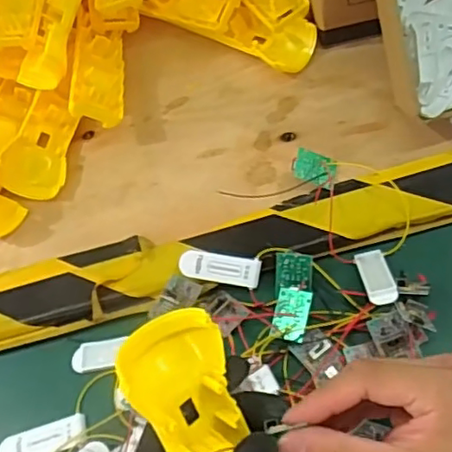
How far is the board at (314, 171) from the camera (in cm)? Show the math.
Opposite edges: (293, 160), (335, 177)
Physical size ≈ 3.5 cm
Size in the image = √((335 − 293)² + (177 − 160)²) = 45 px
Focal length ≈ 590 px
Distance from the camera = focal length × physical size / size in the image = 590 × 3.5 / 45 = 45.9 cm
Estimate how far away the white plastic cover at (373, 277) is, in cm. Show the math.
Opposite edges: (366, 251), (387, 304)
Physical size ≈ 4.0 cm
Size in the image = √((387 − 366)² + (304 − 251)²) = 57 px
Distance from the camera = focal length × physical size / size in the image = 590 × 4.0 / 57 = 41.4 cm
